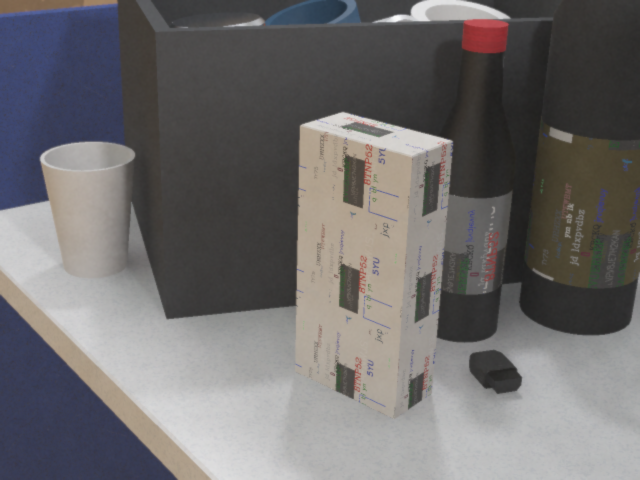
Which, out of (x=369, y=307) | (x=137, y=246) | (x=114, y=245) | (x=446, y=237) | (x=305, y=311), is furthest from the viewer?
(x=137, y=246)

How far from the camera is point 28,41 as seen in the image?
1142 millimetres

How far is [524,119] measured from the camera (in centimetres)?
77.6

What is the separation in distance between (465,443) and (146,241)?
36.7cm

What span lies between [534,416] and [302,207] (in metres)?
0.205

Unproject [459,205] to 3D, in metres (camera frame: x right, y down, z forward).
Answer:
(0.098, -0.024, 0.696)

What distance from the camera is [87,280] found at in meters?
0.817

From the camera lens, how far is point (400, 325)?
0.613 m

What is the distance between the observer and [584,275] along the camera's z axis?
0.734 metres

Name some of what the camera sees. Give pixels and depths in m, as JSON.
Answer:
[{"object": "cup", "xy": [91, 205], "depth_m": 0.787}, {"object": "bottle", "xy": [477, 189], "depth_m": 0.689}]

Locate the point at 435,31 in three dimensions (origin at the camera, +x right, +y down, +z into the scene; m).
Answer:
(0.085, -0.153, 0.726)

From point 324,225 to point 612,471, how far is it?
231mm

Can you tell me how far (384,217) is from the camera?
597 millimetres

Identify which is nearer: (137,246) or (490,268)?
(490,268)

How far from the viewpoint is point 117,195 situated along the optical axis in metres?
0.796

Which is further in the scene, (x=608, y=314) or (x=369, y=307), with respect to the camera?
(x=608, y=314)

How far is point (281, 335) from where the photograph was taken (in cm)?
74.0

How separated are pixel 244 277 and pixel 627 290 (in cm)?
29.1
